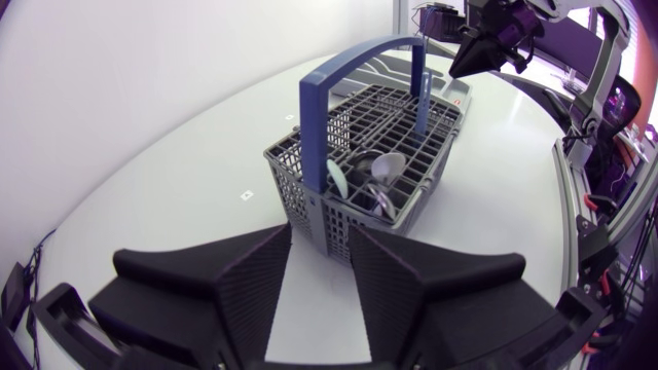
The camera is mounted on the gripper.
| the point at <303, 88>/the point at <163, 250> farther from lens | the point at <163, 250> |
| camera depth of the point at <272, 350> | 183 mm |
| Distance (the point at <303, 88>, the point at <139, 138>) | 575 mm |
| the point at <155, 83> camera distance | 463 mm |
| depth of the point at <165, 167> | 426 mm |
